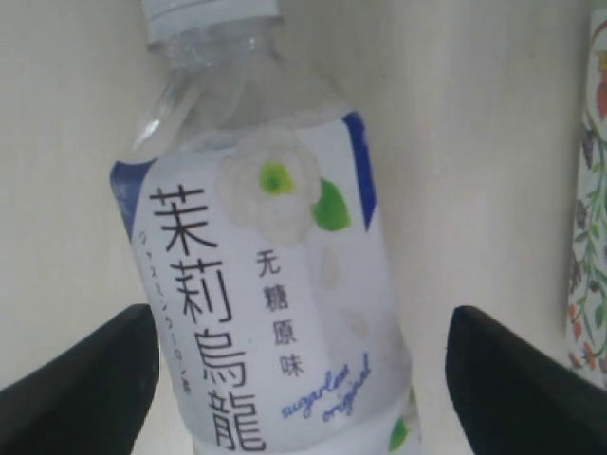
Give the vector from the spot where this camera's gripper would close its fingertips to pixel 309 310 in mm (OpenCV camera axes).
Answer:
(2, -11, -25)

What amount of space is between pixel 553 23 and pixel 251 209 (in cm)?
11.0

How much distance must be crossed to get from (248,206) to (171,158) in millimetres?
18

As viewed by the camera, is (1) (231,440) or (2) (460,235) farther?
(2) (460,235)

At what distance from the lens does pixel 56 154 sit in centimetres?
14.8

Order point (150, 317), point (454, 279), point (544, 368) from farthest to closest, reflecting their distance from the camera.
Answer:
point (454, 279) → point (150, 317) → point (544, 368)

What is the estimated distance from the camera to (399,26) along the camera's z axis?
0.138m

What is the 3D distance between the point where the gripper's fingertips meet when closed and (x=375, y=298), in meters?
0.025

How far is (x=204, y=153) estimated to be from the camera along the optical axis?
0.089m

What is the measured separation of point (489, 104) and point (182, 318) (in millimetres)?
109

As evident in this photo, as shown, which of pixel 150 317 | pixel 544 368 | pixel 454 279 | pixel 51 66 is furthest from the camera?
pixel 454 279

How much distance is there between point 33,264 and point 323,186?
11.7 centimetres

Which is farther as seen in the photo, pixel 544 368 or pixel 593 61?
pixel 593 61

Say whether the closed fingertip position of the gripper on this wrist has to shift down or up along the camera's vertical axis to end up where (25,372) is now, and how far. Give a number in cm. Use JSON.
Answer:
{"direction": "down", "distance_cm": 2.7}

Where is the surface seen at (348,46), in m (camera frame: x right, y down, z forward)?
(0.014, -0.048, 0.139)

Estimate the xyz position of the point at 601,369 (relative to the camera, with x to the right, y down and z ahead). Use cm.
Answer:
(8.2, 4.4, 12.8)

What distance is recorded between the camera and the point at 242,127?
91 mm

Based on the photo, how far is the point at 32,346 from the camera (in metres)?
0.168

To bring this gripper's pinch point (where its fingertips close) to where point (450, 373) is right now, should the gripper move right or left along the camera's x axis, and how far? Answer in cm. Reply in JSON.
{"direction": "right", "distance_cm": 3.8}

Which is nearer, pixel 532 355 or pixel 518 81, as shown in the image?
pixel 532 355

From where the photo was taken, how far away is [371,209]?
0.347ft

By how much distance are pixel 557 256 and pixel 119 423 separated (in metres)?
0.139

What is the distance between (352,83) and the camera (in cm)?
14.2

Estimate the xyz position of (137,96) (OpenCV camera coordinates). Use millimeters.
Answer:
(-50, -34, 143)

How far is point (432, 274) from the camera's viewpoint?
160mm

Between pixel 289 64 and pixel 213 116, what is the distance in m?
0.052

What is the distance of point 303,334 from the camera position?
0.096m
